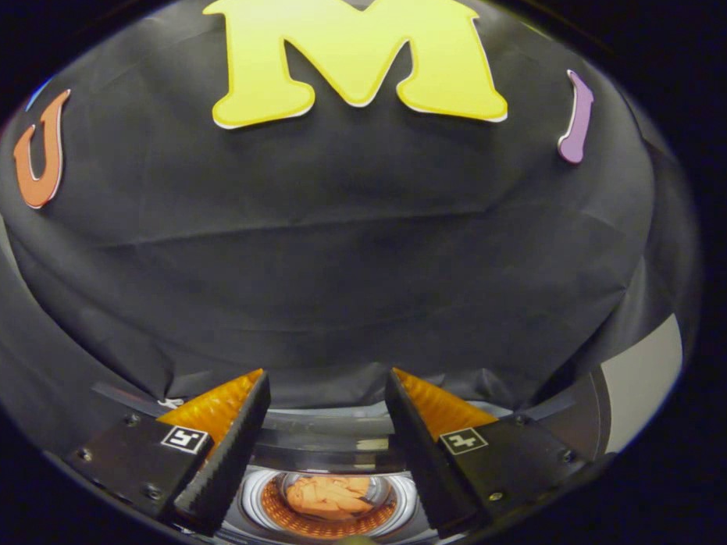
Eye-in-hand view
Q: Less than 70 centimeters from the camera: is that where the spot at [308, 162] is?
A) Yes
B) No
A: A
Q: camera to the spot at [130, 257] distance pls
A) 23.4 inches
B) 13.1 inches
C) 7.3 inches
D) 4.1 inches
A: B
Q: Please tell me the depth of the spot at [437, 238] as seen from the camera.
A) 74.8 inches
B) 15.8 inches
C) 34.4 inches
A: B
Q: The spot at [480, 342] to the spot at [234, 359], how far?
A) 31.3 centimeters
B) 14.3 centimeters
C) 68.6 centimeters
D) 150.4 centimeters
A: C
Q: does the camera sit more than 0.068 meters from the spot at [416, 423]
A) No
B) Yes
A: B
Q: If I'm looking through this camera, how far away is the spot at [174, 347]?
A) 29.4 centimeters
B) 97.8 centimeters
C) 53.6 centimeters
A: C
